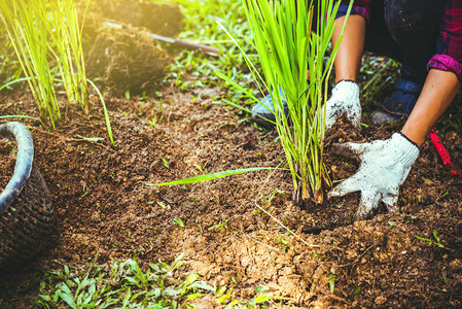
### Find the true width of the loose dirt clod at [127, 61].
0.224 m

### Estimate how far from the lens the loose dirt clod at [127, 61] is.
1.226 m

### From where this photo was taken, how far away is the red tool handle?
0.939 m

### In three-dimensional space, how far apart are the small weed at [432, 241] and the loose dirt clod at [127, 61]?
0.905 m

